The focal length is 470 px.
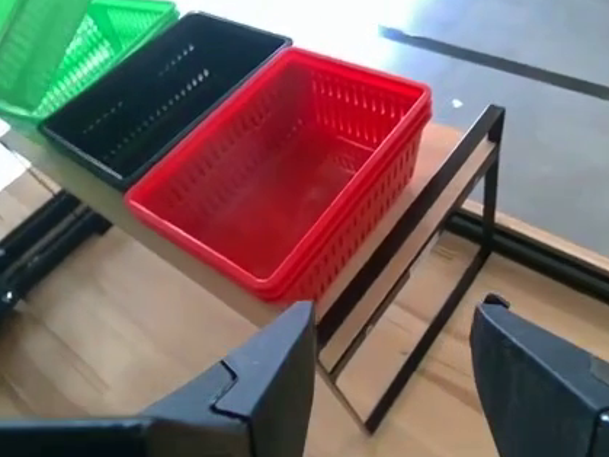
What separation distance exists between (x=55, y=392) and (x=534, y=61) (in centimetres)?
200.3

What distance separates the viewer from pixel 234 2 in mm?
2741

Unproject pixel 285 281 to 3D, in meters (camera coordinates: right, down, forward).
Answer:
(-0.008, 0.025, 0.223)

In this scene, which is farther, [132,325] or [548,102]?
[548,102]

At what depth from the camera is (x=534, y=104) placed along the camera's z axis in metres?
1.719

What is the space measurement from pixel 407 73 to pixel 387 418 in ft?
6.089

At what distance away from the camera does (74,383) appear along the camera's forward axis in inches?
18.55

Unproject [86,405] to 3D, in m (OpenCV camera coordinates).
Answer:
(-0.200, 0.164, 0.453)

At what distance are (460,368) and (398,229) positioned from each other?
0.600ft

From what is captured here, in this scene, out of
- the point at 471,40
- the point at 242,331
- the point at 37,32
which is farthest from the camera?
the point at 471,40

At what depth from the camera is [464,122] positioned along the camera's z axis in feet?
5.711

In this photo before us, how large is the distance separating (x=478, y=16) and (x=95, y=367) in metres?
2.226

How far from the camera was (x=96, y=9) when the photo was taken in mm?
475

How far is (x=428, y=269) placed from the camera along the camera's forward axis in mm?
446

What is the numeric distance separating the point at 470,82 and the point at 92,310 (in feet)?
5.791

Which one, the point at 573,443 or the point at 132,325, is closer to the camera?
the point at 573,443

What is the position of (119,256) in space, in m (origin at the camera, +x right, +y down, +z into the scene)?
(-0.207, 0.032, 0.555)

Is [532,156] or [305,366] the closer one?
[305,366]

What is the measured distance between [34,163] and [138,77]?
13.9 cm

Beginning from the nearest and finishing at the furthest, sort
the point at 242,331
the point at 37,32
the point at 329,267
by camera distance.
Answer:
1. the point at 329,267
2. the point at 37,32
3. the point at 242,331

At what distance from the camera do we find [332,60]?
307 mm

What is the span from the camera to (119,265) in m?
0.546

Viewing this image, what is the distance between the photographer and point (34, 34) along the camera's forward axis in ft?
1.263
